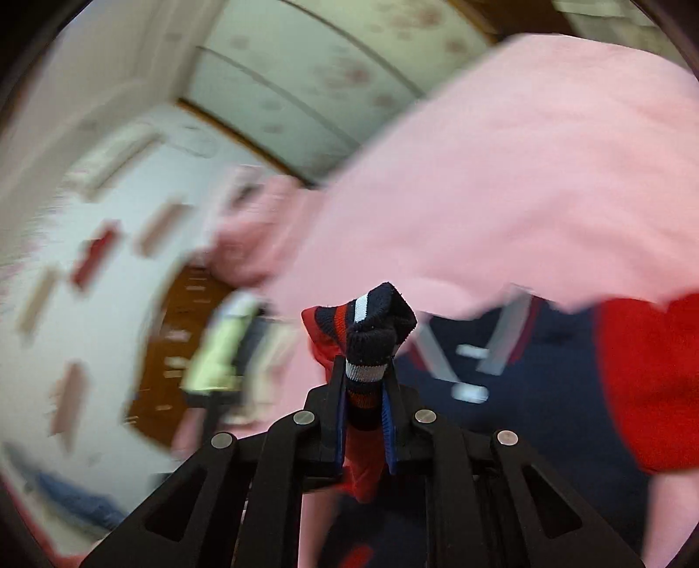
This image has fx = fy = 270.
- farther of the surface at (324, 139) and the striped knit cuff near (371, 323): The surface at (324, 139).
- camera range to the surface at (209, 301): 179 cm.
- closer to viewer the surface at (229, 240) vs the surface at (285, 143): The surface at (229, 240).
- the surface at (281, 143) camera depth: 251 cm.
- more remote of the surface at (189, 147) and the surface at (421, 439): The surface at (189, 147).
